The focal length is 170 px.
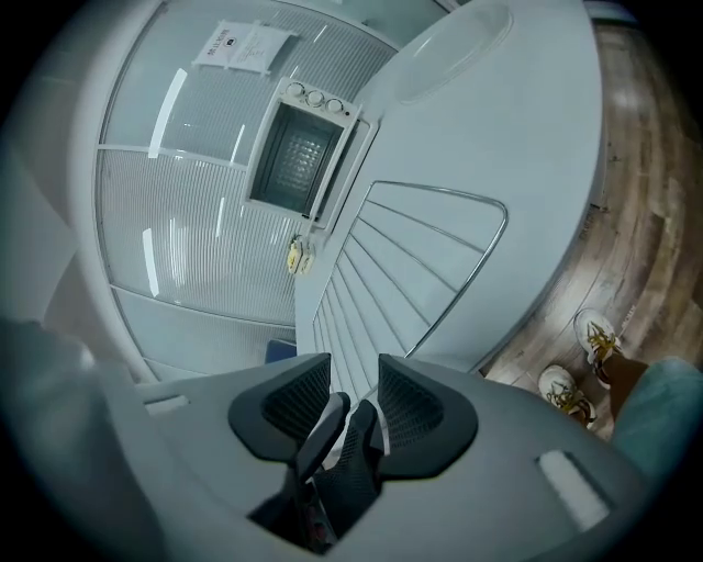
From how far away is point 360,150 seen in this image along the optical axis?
0.288 metres

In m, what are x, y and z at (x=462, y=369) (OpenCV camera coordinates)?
(0.072, 0.061, 0.089)

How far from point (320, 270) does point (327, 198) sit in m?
0.266

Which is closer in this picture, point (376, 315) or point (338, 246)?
point (376, 315)

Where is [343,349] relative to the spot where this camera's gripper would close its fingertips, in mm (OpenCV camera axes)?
(-8, 53, 122)

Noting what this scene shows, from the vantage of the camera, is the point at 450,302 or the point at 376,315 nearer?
the point at 450,302

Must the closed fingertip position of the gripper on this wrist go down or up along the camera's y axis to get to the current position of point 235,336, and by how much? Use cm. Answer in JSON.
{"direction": "down", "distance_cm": 48.6}

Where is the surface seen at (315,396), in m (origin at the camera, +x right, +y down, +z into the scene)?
(-0.024, 0.076, 0.090)

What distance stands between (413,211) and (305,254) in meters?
0.363

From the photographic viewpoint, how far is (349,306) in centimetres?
23.6

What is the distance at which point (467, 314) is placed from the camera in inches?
3.74

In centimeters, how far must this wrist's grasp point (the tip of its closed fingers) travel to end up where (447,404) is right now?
7.2

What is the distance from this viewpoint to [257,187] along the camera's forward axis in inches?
18.69

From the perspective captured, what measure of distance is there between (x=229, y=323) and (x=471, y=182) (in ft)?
5.300

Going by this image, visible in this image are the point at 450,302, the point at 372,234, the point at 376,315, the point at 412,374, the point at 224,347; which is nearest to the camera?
the point at 412,374

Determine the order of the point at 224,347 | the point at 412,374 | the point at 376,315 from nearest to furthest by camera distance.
the point at 412,374 → the point at 376,315 → the point at 224,347

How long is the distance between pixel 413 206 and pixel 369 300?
0.116 metres

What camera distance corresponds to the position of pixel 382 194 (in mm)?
215

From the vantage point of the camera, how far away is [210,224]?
2.532ft

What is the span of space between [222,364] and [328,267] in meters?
2.002

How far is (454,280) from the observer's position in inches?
4.29

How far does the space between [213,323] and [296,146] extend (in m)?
1.429

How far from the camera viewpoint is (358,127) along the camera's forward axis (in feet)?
1.340

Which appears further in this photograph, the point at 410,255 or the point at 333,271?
the point at 333,271

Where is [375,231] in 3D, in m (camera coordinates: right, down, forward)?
(0.029, -0.061, 0.217)

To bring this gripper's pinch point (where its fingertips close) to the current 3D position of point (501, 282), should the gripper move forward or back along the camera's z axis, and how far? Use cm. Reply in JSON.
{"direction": "back", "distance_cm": 2.7}

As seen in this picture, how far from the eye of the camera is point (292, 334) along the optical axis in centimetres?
142.8
